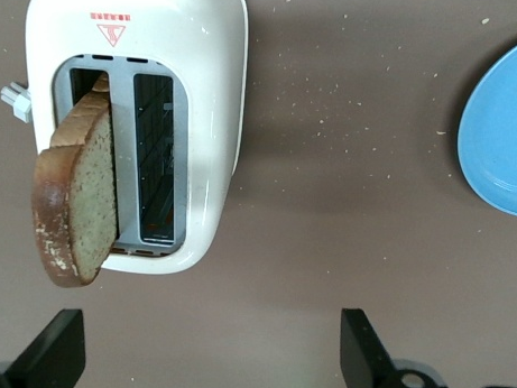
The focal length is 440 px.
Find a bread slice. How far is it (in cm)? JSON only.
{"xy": [74, 187], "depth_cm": 23.3}
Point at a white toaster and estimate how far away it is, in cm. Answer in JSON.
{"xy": [156, 20], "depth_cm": 25.1}
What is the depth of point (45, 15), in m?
0.254
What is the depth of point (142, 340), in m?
0.591
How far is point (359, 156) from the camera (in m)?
0.451
